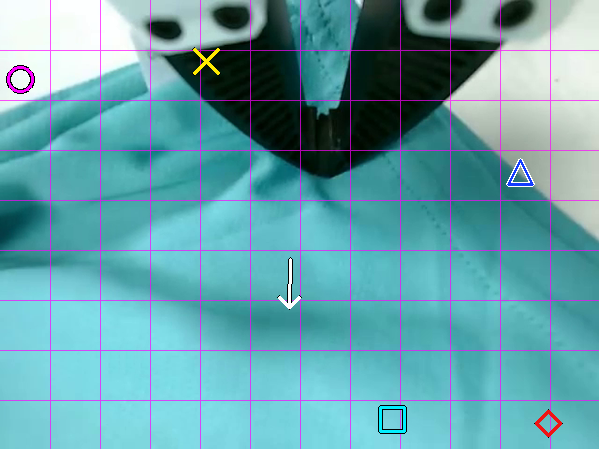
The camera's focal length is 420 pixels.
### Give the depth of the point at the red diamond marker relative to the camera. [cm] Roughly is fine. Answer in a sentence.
The scene depth at the point at the red diamond marker is 10 cm.

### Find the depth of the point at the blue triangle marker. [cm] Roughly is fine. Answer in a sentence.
In this image, the depth of the point at the blue triangle marker is roughly 12 cm.

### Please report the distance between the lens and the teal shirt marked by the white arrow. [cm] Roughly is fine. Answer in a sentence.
Judging by eye, the teal shirt marked by the white arrow is 11 cm from the camera.

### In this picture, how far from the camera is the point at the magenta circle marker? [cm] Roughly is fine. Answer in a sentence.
Seen from the camera, the point at the magenta circle marker lies at a depth of 14 cm.

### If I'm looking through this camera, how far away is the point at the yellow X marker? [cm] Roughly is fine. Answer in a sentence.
The distance between the camera and the point at the yellow X marker comes out to 8 cm.

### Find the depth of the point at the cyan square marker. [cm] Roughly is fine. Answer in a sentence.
The camera sees the point at the cyan square marker at a depth of 10 cm.

